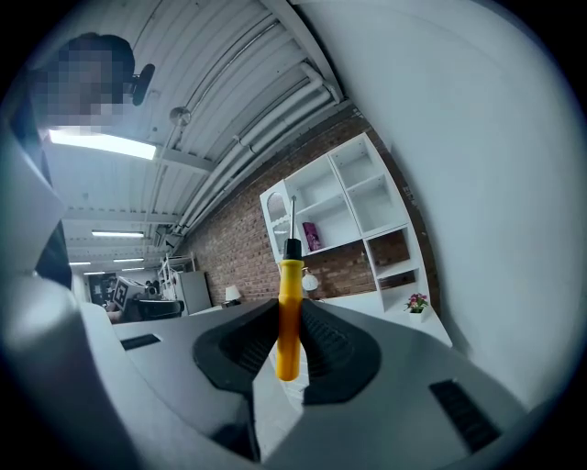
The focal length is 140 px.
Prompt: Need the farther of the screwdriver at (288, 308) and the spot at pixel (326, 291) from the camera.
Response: It would be the spot at pixel (326, 291).

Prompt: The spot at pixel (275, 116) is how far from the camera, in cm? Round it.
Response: 105 cm, roughly.

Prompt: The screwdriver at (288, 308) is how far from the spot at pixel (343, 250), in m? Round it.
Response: About 1.16 m apart.

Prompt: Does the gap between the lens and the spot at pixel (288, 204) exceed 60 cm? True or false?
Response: True

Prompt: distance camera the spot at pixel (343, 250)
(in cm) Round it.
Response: 117 cm or so.

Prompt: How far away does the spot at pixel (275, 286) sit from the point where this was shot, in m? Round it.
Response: Looks like 1.59 m.

